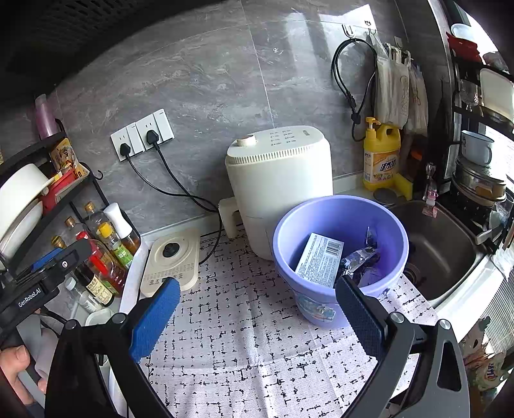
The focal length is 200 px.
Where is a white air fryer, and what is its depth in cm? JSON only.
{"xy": [279, 180], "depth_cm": 31.8}
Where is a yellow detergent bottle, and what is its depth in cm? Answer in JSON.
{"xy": [381, 154], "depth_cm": 48.7}
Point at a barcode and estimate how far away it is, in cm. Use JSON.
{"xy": [334, 248], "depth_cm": 31.6}
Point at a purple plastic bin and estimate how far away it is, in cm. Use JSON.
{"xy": [321, 222], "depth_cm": 34.2}
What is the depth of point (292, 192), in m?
0.329
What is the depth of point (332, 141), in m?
0.530
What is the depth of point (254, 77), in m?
0.399
